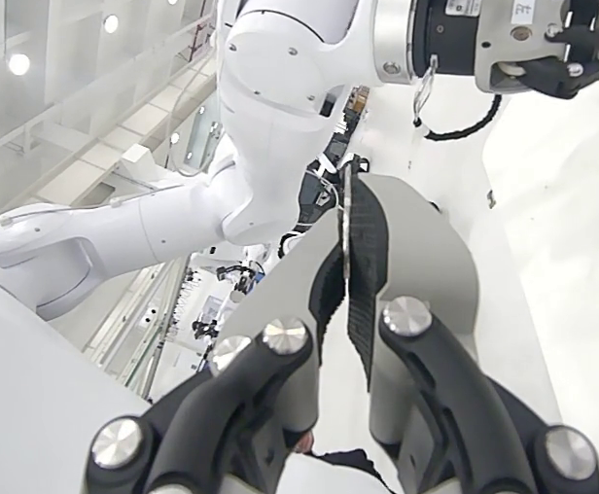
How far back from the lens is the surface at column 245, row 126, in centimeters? I'd say 38.4 centimeters.
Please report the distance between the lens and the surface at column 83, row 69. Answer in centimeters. Close to 489.6 centimeters.
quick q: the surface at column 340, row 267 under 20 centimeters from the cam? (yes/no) yes
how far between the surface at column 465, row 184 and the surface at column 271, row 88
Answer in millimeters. The distance is about 2510 millimeters.
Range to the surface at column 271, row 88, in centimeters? The depth is 33.4 centimeters.
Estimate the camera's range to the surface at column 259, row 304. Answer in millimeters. It's about 99 millimeters away.
